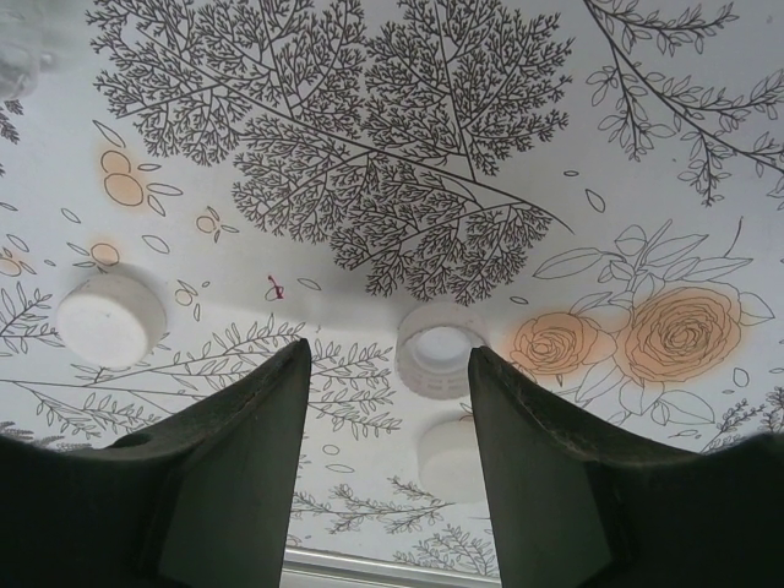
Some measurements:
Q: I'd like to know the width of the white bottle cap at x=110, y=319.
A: about 2.8 cm
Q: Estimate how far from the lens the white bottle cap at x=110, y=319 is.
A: about 14.8 cm
